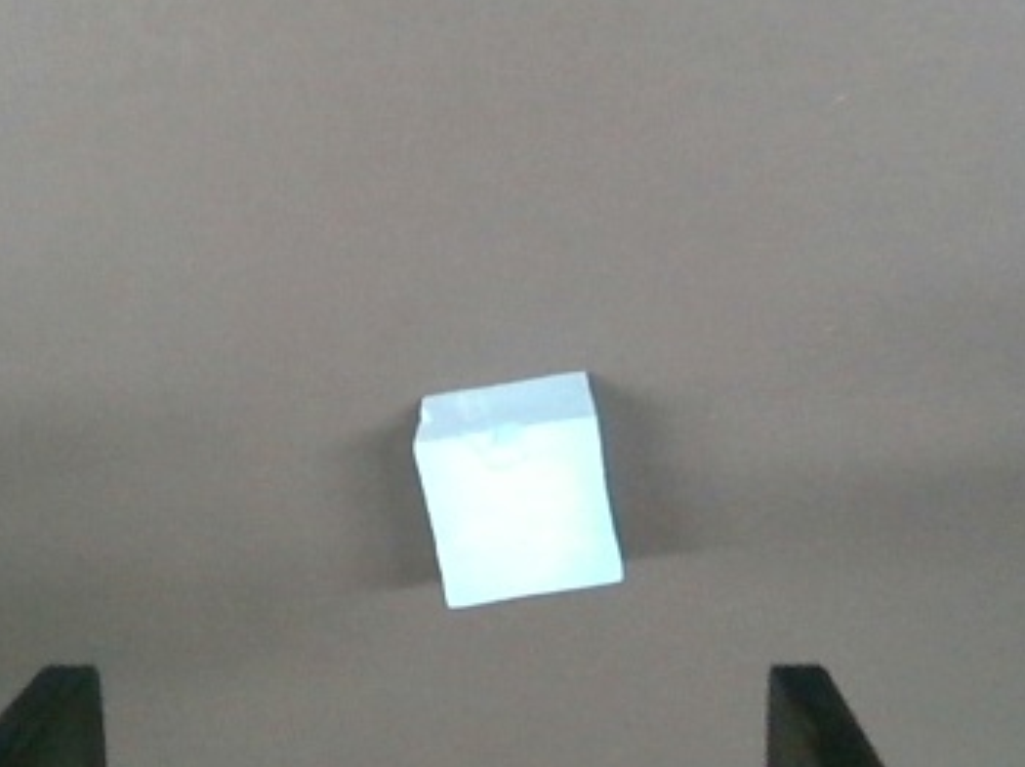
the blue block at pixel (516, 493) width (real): 6.0 cm.
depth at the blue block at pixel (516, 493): 36.7 cm.
